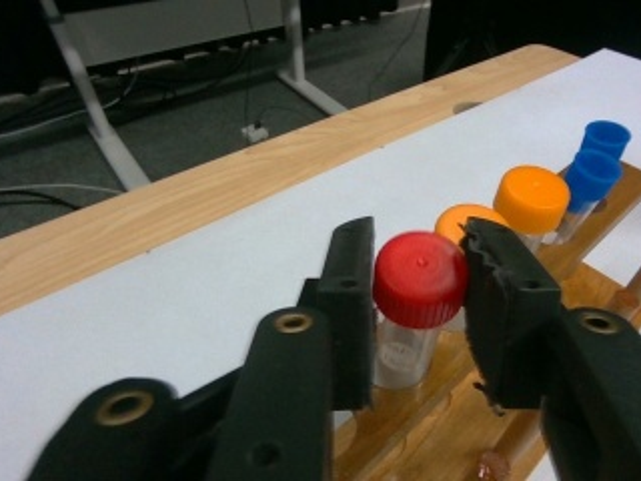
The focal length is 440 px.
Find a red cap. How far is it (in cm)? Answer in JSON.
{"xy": [421, 265], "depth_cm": 8.5}
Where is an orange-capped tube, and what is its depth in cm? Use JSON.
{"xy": [533, 193], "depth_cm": 12.9}
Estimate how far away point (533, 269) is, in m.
0.08
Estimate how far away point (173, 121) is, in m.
1.56
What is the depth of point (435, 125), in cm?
40.7
